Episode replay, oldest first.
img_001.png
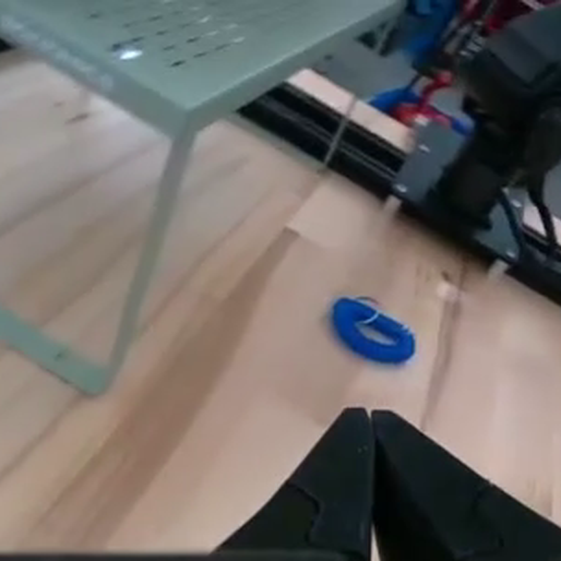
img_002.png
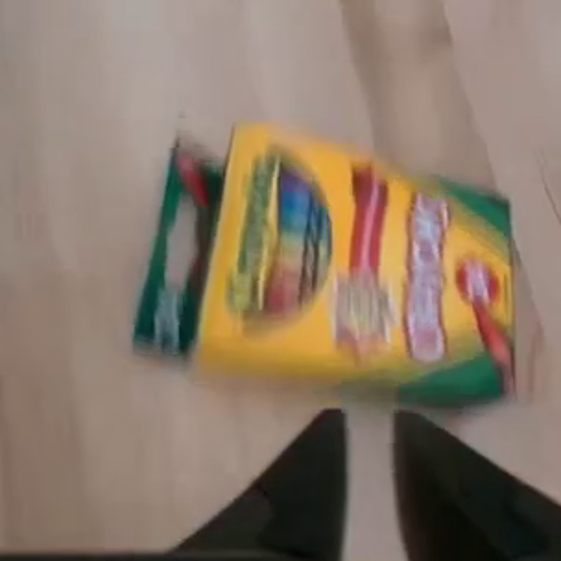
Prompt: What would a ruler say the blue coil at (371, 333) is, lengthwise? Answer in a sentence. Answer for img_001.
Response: It measures roughly 5.9 centimeters.

